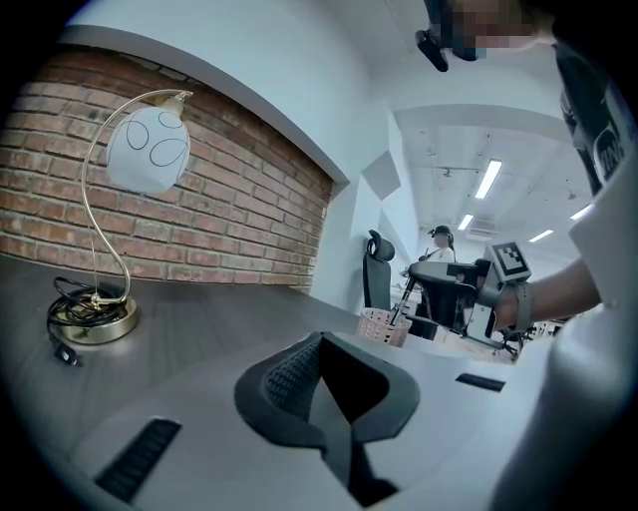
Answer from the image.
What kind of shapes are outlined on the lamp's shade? Circles
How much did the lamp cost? Can't tell from the photo.
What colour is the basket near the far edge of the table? The basket is pink.
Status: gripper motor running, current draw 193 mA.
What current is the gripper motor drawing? The gripper motor is drawing 193 mA.
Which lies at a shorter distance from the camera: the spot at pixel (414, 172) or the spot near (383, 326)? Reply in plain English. The spot near (383, 326), by the look of it.
